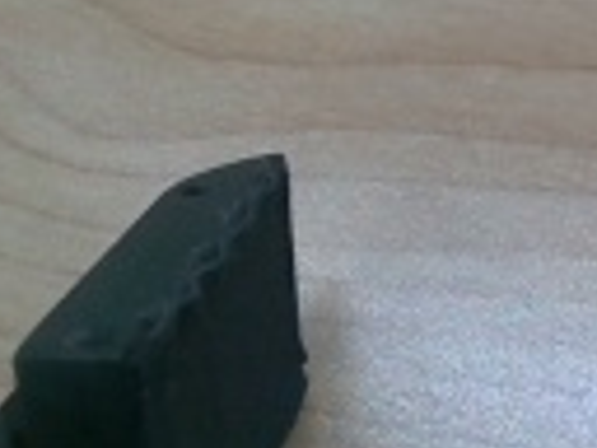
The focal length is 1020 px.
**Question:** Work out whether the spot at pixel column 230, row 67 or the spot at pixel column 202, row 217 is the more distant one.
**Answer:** spot at pixel column 230, row 67

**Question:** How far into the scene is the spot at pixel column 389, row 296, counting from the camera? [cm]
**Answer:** 11.7

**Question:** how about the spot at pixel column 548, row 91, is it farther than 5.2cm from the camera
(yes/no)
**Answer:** yes

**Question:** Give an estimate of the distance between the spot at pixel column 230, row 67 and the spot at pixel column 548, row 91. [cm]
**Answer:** 4.0

